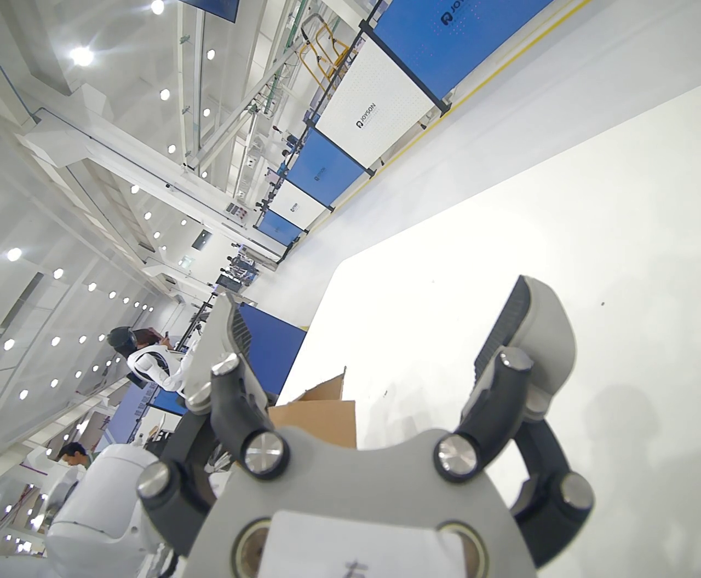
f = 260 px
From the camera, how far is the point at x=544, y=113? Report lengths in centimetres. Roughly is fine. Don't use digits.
One hundred fifty-three centimetres
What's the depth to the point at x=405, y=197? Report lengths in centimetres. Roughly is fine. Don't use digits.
Two hundred fifty-nine centimetres
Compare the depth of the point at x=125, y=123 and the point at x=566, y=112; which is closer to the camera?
The point at x=566, y=112
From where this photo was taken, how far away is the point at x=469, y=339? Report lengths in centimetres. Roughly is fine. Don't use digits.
Thirty-five centimetres
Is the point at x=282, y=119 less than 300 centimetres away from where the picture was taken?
Nope
